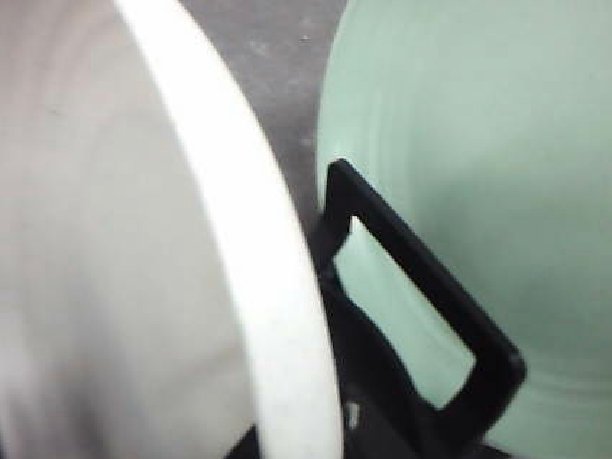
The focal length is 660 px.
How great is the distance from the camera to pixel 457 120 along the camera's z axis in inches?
10.09

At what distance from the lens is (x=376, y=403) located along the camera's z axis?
24.6 centimetres

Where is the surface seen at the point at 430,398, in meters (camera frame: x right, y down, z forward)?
(0.047, 0.064, 0.244)

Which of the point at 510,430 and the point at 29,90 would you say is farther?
the point at 510,430

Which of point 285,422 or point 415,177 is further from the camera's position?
point 415,177

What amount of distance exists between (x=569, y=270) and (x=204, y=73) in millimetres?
173

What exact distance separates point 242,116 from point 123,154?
0.282 feet

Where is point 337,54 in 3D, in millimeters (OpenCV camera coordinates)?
(13, -73, 277)

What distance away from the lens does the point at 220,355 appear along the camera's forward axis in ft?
0.498

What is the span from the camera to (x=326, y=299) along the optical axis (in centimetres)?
27.3

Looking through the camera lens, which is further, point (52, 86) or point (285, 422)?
point (52, 86)

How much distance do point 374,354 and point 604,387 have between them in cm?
8.3

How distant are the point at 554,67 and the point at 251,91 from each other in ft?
0.685

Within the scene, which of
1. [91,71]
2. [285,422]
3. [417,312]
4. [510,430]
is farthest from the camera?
[417,312]

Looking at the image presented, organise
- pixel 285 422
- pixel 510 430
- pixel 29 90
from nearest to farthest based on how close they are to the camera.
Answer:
pixel 285 422, pixel 29 90, pixel 510 430

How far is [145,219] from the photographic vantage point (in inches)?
6.65

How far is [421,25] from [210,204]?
0.655 feet

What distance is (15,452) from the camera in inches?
8.68

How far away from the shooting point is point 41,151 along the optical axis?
0.207 metres

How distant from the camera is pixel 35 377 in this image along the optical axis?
230 mm

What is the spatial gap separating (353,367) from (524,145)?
0.105m

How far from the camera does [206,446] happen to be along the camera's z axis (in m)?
0.159

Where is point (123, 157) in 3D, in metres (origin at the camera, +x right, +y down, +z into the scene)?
(-0.047, -0.019, 0.172)
